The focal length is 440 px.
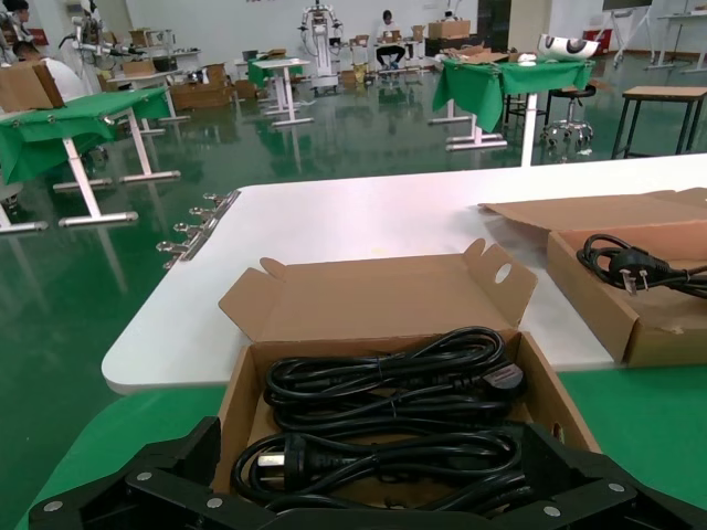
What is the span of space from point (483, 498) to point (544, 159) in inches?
127.50

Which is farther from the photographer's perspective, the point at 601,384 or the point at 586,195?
the point at 586,195

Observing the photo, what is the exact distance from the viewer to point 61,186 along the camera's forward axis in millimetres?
3599

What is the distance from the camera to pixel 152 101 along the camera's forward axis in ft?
11.10

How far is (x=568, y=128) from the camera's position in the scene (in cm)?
328.7

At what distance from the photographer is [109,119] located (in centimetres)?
261.2

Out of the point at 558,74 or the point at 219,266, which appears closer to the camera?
the point at 219,266

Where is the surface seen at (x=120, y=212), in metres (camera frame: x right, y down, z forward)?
(-1.616, -0.352, 3.032)

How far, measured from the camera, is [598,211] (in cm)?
56.3

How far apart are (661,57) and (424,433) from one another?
6.65 meters

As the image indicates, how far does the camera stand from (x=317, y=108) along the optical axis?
557.9 centimetres

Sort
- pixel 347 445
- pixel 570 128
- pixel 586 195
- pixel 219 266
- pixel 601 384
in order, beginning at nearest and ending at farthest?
pixel 347 445
pixel 601 384
pixel 219 266
pixel 586 195
pixel 570 128

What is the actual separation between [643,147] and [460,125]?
1685mm

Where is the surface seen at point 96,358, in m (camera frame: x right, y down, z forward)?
(-0.980, 0.370, 1.659)

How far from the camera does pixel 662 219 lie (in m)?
0.51

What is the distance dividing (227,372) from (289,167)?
332.2cm

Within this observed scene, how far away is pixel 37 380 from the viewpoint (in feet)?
5.19

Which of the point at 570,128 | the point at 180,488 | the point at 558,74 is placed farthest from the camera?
the point at 570,128

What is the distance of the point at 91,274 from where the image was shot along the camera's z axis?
2.27 m

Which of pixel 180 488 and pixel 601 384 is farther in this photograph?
pixel 601 384

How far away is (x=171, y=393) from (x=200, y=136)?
5028 mm

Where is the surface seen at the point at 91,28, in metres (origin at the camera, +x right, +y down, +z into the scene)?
(-2.876, -2.601, 4.750)

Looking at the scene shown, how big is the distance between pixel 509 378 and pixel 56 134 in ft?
9.62
